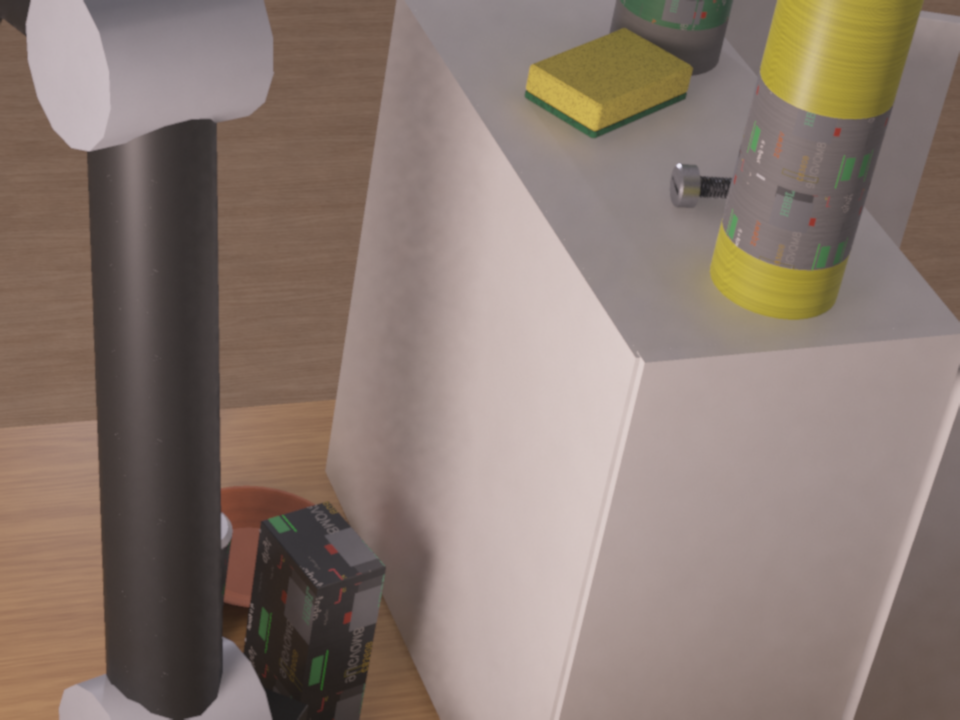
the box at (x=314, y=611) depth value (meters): 1.84
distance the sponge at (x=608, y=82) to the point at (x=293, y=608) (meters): 0.46
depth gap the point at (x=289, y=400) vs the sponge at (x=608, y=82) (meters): 1.77
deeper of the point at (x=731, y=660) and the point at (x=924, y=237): point at (x=924, y=237)
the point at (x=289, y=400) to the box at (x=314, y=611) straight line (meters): 1.73
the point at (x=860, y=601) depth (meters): 1.78
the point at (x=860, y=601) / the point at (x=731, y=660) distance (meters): 0.10
